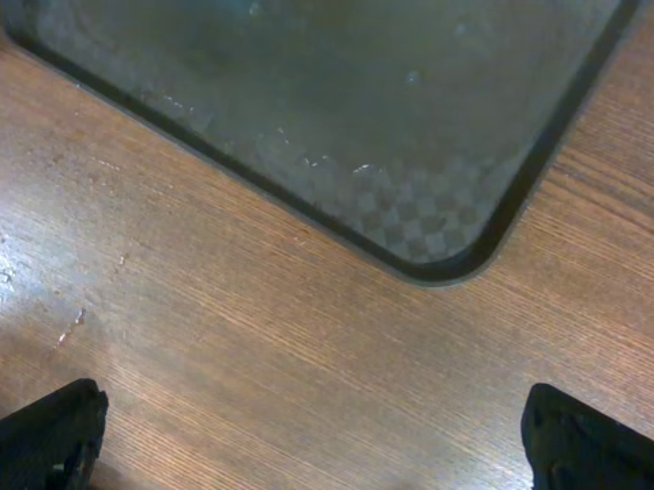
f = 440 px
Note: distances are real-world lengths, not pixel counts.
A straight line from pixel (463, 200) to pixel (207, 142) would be 18.3 cm long.
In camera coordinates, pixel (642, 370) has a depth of 28.3 cm.
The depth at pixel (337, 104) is 31.3 cm.
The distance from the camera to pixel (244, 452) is 28.9 cm.
